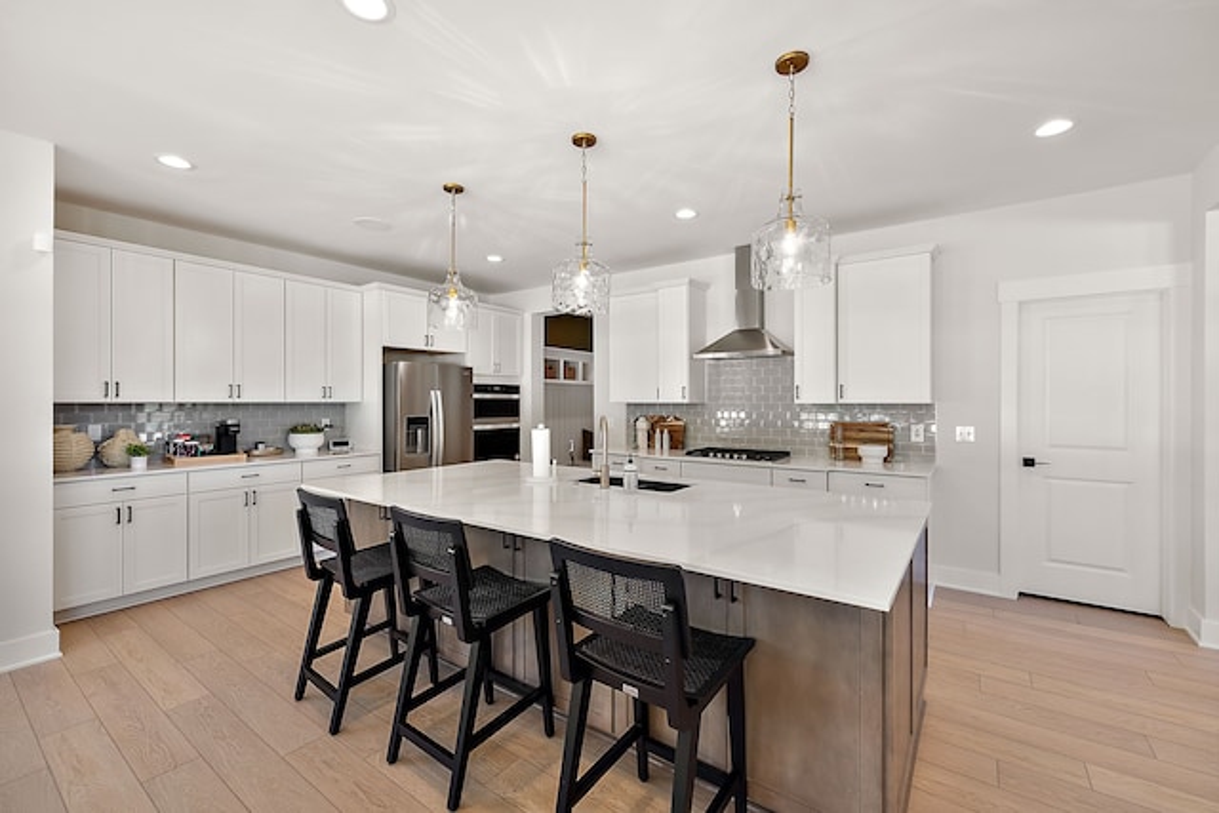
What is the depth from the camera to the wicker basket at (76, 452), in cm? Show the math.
Edges: (73, 426), (73, 472)
Physical size parallel to the image plane ≈ 29.1 cm
Size in the image = 472 - 426 = 46 px
Focal length ≈ 560 px
Depth = focal length * physical size / size in the image = 560 * 29.1 / 46 = 354.3 cm
